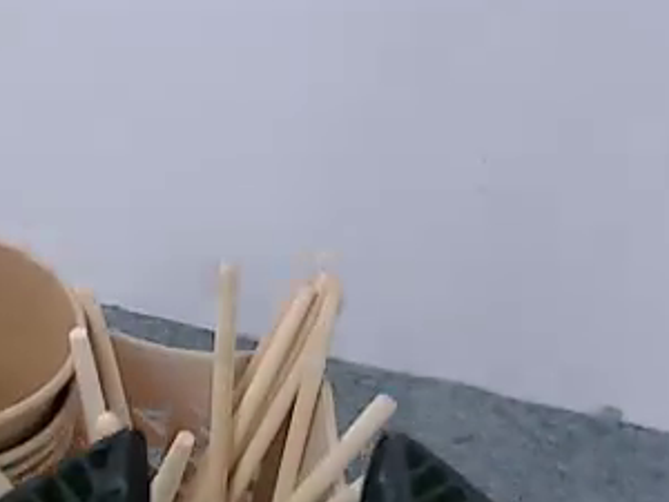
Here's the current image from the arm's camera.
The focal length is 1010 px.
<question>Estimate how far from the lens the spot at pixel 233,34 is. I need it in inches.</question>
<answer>I'd say 17.2 inches.</answer>
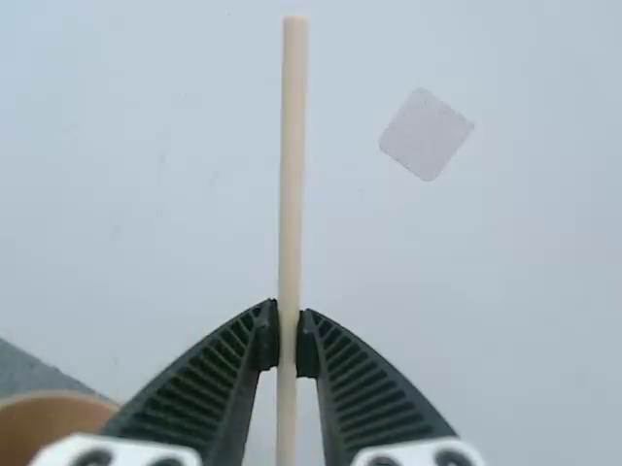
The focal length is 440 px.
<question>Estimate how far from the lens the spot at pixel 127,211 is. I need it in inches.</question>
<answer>I'd say 14.9 inches.</answer>
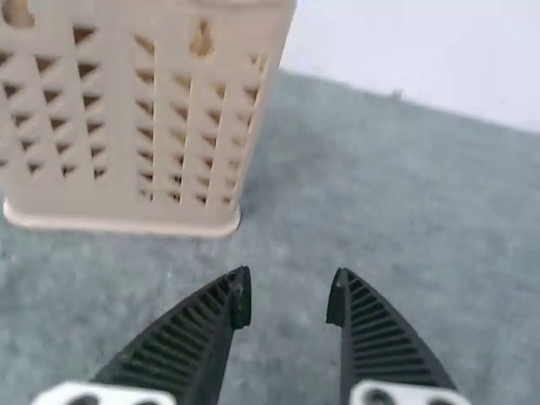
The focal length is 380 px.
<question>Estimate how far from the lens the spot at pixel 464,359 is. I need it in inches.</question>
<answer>I'd say 8.4 inches.</answer>
